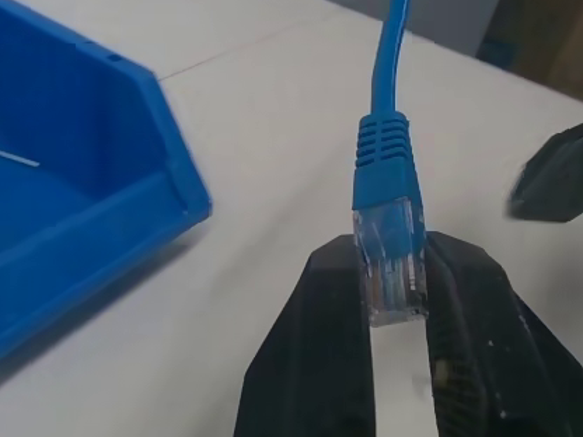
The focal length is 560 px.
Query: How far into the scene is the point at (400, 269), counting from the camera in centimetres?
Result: 9.0 cm
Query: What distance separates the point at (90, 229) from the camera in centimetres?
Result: 20.3 cm
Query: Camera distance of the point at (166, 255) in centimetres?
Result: 25.4 cm
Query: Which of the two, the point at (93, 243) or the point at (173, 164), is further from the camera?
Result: The point at (173, 164)
